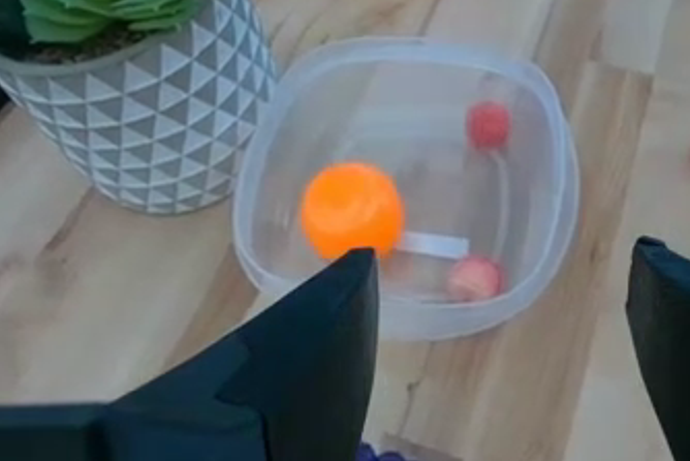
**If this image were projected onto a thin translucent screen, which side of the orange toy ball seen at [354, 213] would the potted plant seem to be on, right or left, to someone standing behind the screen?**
Right

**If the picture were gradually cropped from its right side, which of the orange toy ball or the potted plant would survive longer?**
The potted plant

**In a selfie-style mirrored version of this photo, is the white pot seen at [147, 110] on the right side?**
Yes

